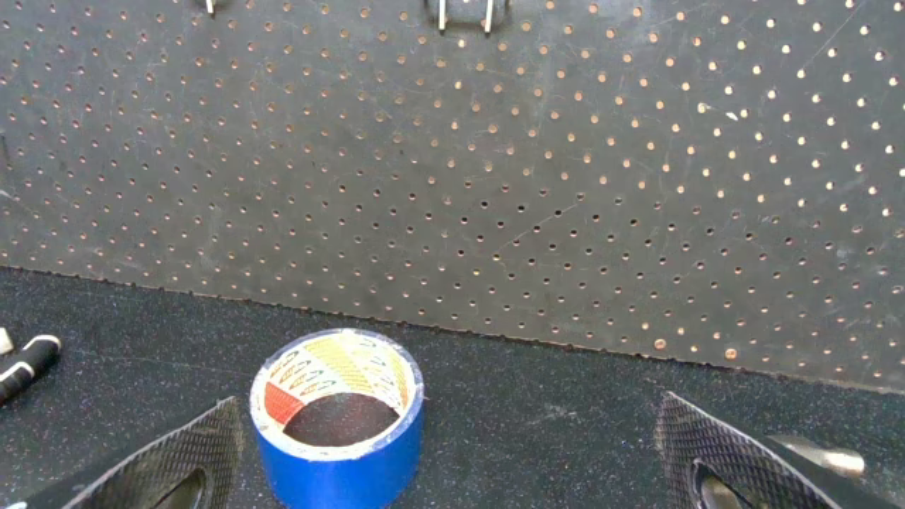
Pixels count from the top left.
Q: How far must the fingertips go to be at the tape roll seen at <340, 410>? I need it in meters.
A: 0.217 m
